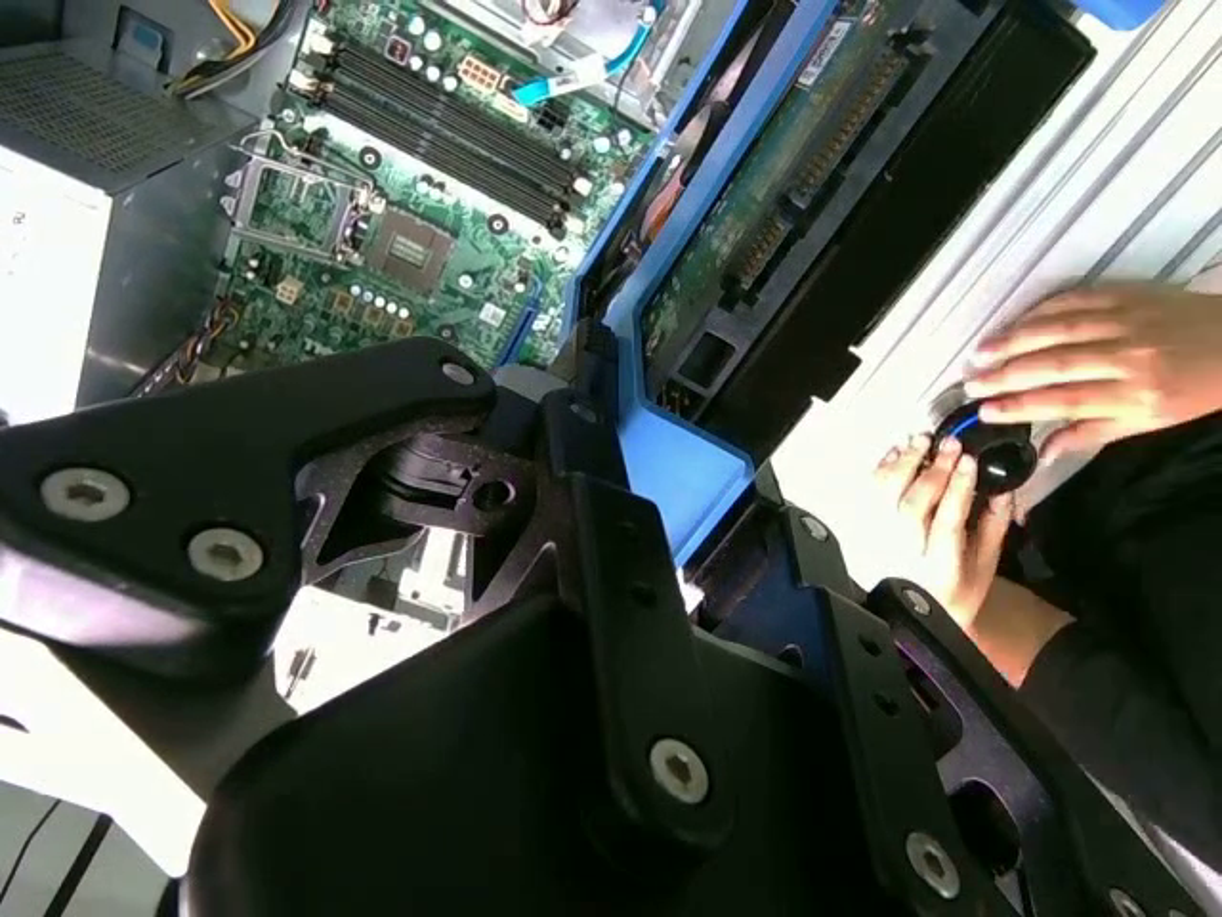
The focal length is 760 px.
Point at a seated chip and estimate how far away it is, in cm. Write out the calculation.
Location: (409, 253)
Edges: (377, 236), (443, 265)
Span in the image = sqrt((443 - 377)**2 + (265 - 236)**2) = 72 px
Real span ~ 3.9 cm
Distance from the camera = focal length * real span / span in the image = 760 * 3.9 / 72 = 41.2 cm
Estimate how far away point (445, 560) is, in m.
0.439
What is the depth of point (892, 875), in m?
0.067
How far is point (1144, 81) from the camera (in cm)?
40.5
